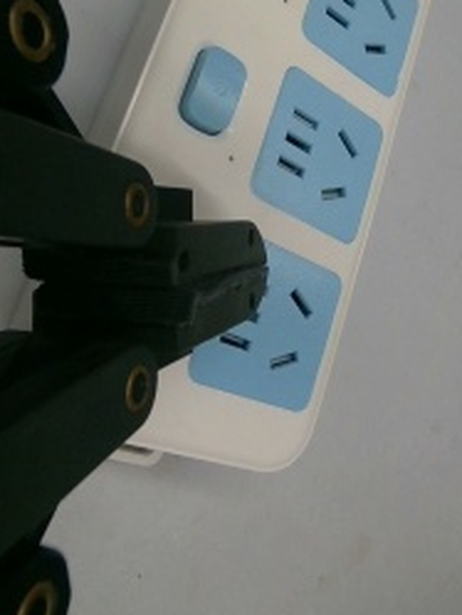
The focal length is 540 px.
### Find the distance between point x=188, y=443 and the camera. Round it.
0.12 m

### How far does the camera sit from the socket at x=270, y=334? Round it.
0.12 m

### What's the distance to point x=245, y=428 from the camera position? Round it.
0.12 m

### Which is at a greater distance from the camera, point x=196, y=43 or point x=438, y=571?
point x=438, y=571

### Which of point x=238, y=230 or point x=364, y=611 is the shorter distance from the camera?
point x=238, y=230

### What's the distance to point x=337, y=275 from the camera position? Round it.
0.13 m

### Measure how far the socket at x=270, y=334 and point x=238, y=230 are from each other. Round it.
0.04 m

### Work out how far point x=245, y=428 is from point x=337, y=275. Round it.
0.04 m

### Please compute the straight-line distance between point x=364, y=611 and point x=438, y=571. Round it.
0.04 m

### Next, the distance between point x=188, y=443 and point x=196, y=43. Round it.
0.08 m

